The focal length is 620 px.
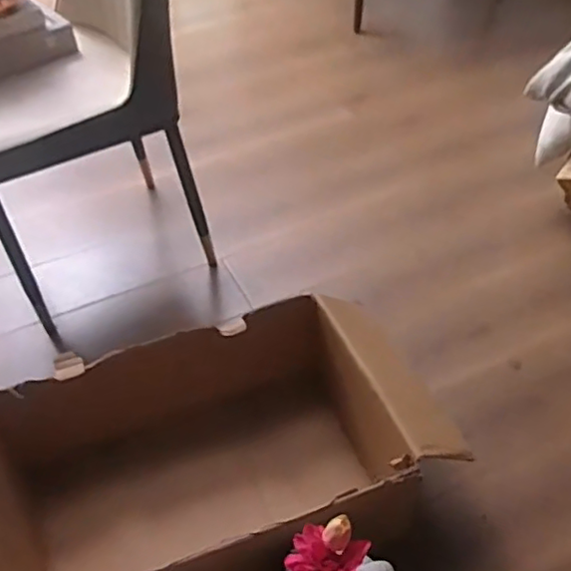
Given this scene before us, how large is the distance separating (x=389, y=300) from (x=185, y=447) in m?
0.65

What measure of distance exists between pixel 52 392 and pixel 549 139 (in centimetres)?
125.3

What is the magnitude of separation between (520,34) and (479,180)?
997 millimetres

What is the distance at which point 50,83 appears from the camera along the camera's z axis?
1.29 meters

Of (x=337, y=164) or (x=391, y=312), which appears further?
(x=337, y=164)

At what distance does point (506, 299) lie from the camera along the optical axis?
145.9 centimetres

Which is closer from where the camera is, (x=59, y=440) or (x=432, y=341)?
(x=59, y=440)

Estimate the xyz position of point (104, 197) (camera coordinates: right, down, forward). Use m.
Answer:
(-0.485, -0.220, 1.734)

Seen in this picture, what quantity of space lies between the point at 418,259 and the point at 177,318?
2.037 ft

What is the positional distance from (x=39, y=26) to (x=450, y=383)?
3.449 feet

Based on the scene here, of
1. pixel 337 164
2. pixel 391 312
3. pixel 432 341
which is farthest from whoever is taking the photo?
pixel 337 164

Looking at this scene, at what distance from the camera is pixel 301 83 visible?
2.21m

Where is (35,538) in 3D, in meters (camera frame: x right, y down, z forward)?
(-0.423, 0.431, 1.005)

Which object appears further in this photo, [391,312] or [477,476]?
[391,312]

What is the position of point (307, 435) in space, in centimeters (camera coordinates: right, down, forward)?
(4.1, 28.3, 112.4)

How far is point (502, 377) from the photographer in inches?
49.83

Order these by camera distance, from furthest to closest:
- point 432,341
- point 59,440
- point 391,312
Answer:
1. point 391,312
2. point 432,341
3. point 59,440

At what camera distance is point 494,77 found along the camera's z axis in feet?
7.38

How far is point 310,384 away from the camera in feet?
3.74

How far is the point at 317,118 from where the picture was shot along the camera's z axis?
2.09 m

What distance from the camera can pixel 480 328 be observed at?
1.42 meters

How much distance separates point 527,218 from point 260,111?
906 mm

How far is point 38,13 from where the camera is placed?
1.30m
